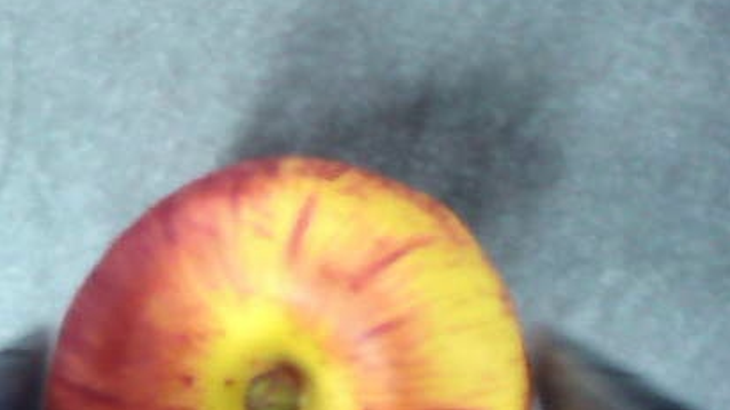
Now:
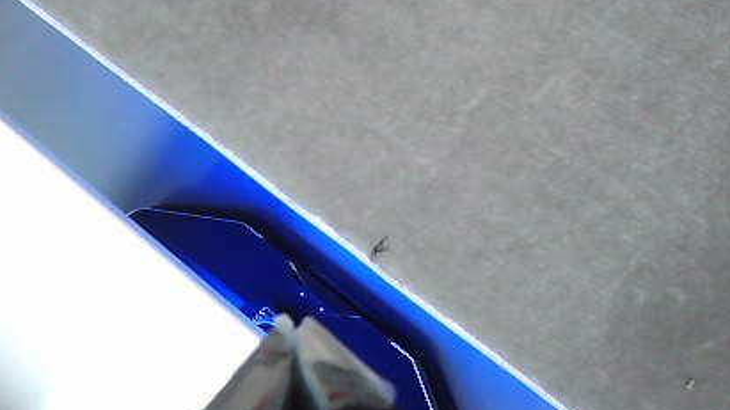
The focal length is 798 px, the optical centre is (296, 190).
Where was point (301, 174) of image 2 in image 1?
out of view
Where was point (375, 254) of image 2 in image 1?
out of view
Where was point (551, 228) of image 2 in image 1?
out of view
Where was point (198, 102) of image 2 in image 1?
out of view
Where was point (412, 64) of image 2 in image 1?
out of view
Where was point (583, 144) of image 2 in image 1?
out of view
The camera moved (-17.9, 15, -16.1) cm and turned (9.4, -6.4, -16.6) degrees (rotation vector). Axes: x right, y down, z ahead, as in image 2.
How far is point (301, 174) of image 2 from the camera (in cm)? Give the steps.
In image 1: out of view, so can't triangulate
Depth by eye ≈ 34.8 cm
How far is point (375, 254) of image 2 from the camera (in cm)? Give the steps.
In image 1: out of view, so can't triangulate
Depth by eye ≈ 33.5 cm
